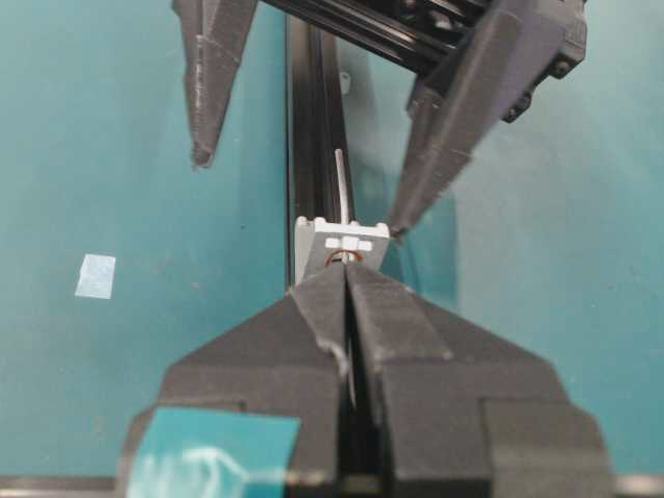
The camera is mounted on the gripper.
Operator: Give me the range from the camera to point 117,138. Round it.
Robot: It's about 27 cm away.
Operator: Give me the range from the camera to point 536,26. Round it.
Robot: It's about 17 cm away.
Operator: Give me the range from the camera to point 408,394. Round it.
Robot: It's about 8 cm away.
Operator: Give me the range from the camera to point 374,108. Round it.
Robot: It's about 32 cm away.
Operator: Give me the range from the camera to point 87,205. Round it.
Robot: It's about 24 cm away.
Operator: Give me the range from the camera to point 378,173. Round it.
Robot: It's about 29 cm away.
